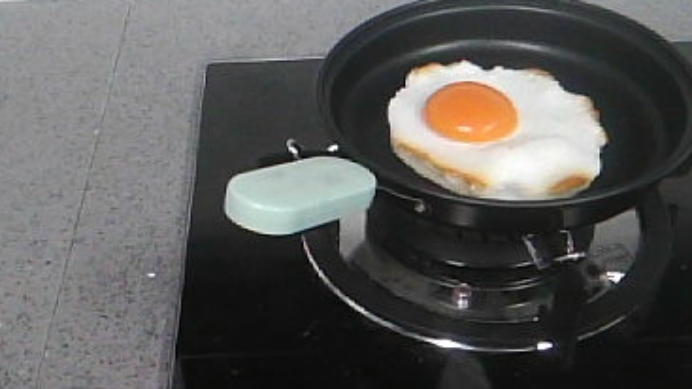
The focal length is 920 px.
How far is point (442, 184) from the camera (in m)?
0.39
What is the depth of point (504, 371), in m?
0.39
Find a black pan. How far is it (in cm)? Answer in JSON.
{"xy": [647, 91], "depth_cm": 41.4}
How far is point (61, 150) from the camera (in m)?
0.53
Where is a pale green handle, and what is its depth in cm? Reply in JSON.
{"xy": [285, 199], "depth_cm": 30.9}
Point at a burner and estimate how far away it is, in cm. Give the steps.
Position in the image: (479, 293)
Edge pixels: (325, 284), (664, 268)
Size in pixels = √((664 - 325)² + (284 - 268)²) = 339 px
True size ≈ 15.4 cm
Depth = focal length × true size / size in pixels = 920 × 15.4 / 339 = 41.8 cm
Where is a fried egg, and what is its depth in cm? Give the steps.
Position in the image: (500, 133)
Edge pixels: (389, 119), (603, 145)
Size in pixels = √((603 - 389)² + (145 - 119)²) = 216 px
True size ≈ 9.1 cm
Depth = focal length × true size / size in pixels = 920 × 9.1 / 216 = 38.8 cm
